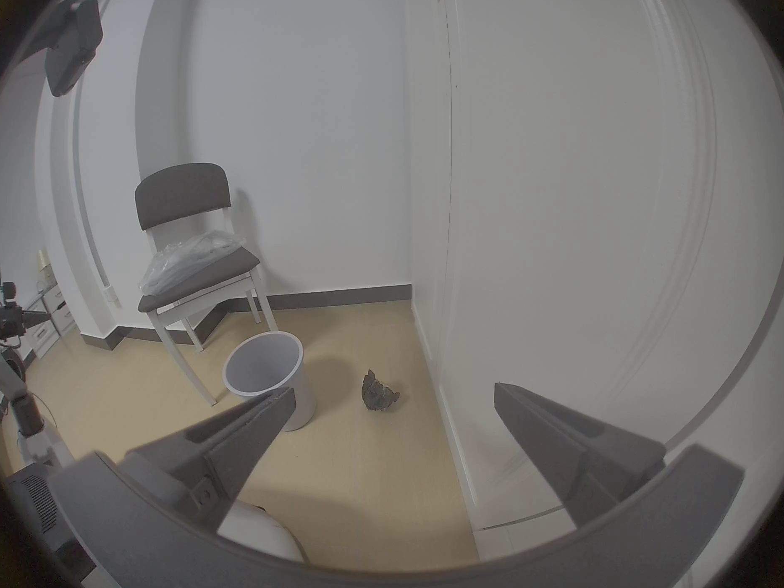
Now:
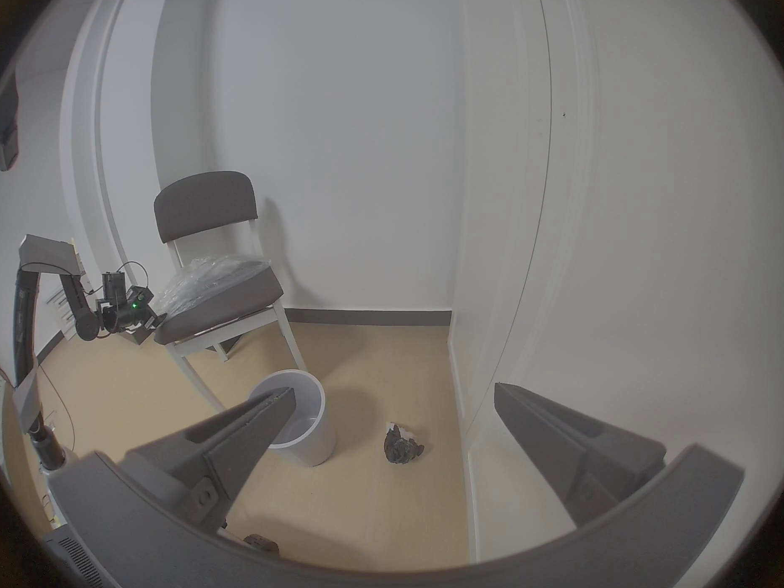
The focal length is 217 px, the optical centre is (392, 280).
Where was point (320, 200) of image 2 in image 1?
[288, 188]
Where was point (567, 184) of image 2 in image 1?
[461, 126]
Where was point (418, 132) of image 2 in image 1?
[373, 125]
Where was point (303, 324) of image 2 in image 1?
[275, 311]
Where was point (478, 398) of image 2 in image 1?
[438, 328]
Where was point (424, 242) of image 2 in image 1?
[382, 220]
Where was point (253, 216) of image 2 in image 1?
[227, 204]
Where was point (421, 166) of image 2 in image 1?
[376, 153]
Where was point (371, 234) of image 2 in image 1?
[335, 216]
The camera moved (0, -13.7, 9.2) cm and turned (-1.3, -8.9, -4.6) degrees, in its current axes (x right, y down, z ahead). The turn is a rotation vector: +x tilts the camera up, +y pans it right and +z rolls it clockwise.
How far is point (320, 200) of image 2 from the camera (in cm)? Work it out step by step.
Same point in image 1: (288, 188)
Lens distortion: too large to triangulate
Depth ~ 80.7 cm
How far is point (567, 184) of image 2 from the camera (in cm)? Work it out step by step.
Same point in image 1: (461, 126)
Lens distortion: too large to triangulate
Depth ~ 15.8 cm
